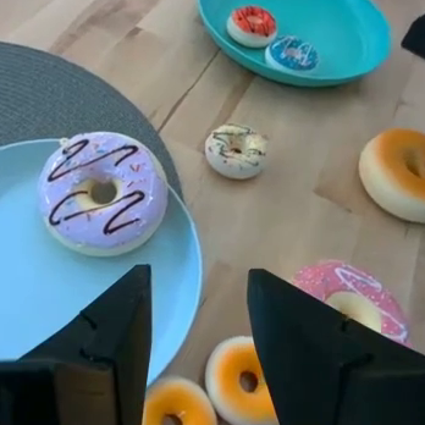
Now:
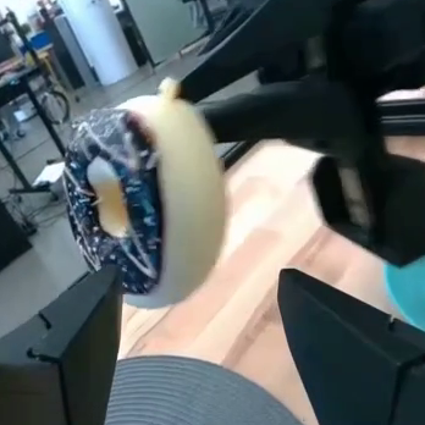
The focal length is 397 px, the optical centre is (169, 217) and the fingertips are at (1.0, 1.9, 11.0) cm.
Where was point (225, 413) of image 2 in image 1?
[51, 86]
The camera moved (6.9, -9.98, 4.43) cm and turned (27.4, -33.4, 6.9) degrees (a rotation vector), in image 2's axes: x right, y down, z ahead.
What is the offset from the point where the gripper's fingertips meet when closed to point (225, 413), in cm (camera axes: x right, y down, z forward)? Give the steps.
Match in image 1: (51, 86)
Lens distortion: small
Corrected for the turn = (51, 86) rotated by (-27.4, 33.4, -6.9) degrees = (291, 286)
Shift in y = 286 − 413 = -127 px
Pixels from centre = 286 − 217 = 69 px
Depth = (focal length × move down − pixels from centre × move ahead) / shift = (397 × (-9.98) − 69 × 4.43) / (-127) = (-3962.06 − 305.67) / (-127) = -4267.73 / (-127) = 33.6 cm
Right of the camera = (x − centre x) × depth / focal length = (225 − 169) × 33.6 / 397 = 4.7 cm
Down from the camera = (y − centre y) × depth / focal length = (413 − 217) × 33.6 / 397 = 16.6 cm
Offset = (right, down, depth) − fingertips = (4.7, 16.6, 33.6) − (1.0, 1.9, 11.0) = (3.7, 14.7, 22.6) cm
Is that point where the fingertips would close? no
